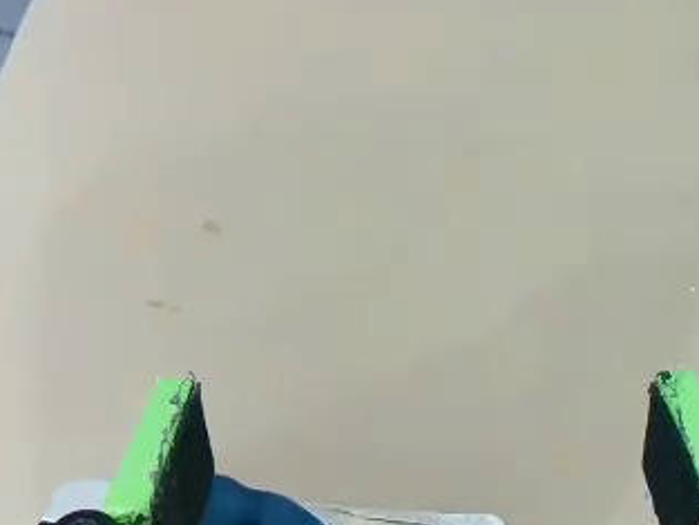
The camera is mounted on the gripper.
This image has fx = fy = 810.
From the look of it, the surface at (492, 369) is 47.1 centimeters from the camera.
From the look of it, the surface at (420, 499) is 45.9 centimeters from the camera.
From the look of it, the surface at (345, 468) is 46.5 centimeters from the camera.
From the look of it, the surface at (77, 61) is 52.2 centimeters from the camera.
